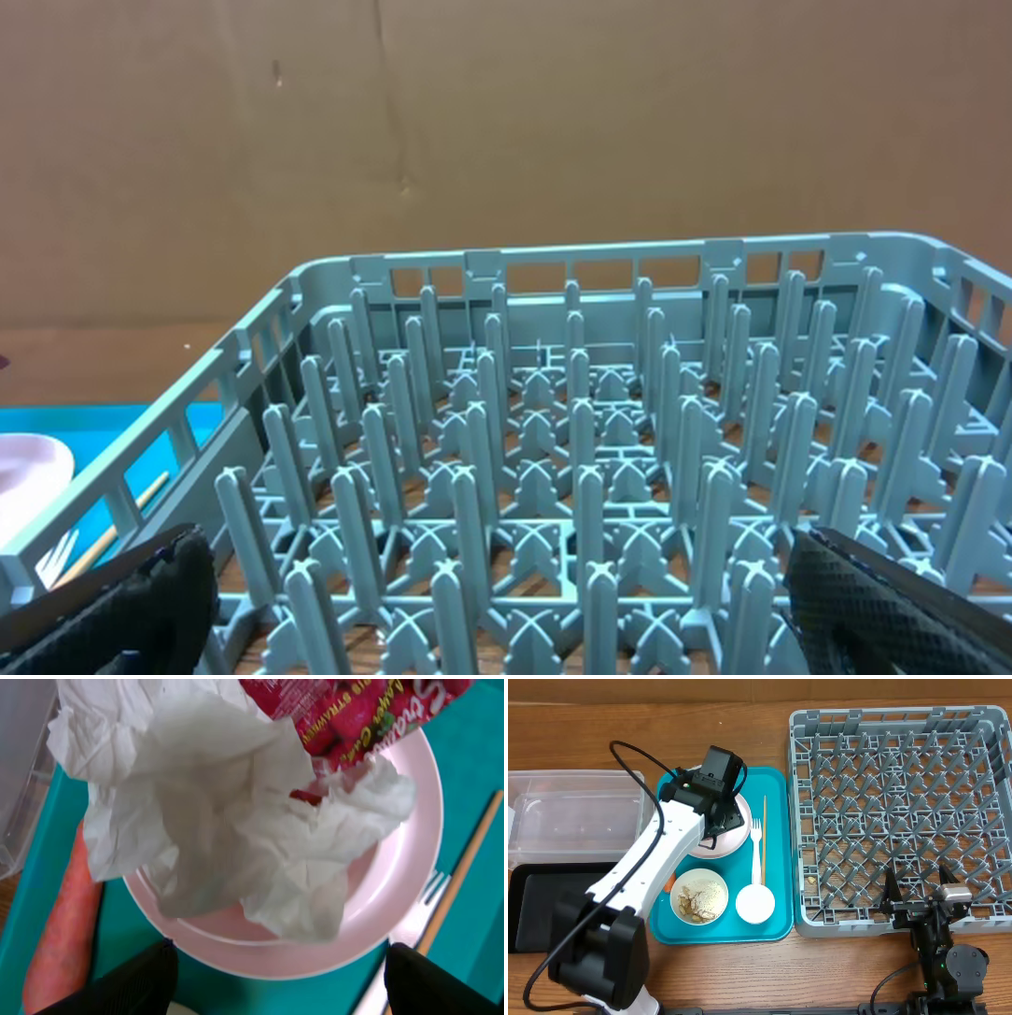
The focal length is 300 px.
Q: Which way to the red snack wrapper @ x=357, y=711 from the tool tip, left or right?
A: right
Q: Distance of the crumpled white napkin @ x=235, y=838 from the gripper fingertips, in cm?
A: 4.1
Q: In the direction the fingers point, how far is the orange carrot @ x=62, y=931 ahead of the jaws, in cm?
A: 5.8
